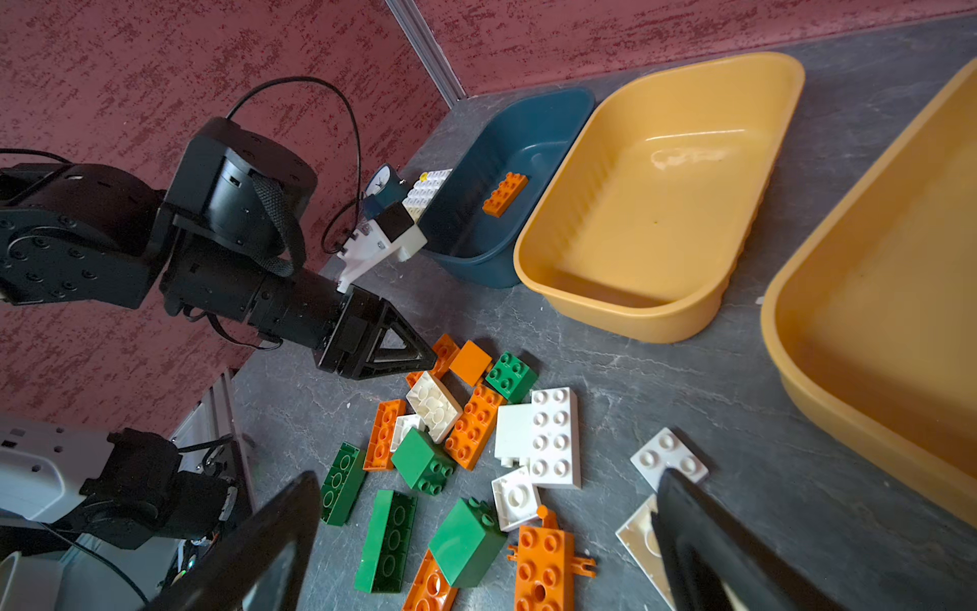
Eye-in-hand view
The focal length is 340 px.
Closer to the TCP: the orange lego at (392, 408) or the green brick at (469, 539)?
green brick
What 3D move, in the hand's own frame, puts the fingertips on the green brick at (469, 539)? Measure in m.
0.010 left / 0.152 down / 0.077 forward
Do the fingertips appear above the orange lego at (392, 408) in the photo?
no
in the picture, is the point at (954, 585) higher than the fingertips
no
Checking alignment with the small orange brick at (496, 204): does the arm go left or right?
right
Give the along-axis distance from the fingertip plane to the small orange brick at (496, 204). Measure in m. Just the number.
0.391
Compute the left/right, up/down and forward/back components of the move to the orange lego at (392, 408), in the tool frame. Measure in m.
0.100 left / 0.175 down / 0.219 forward
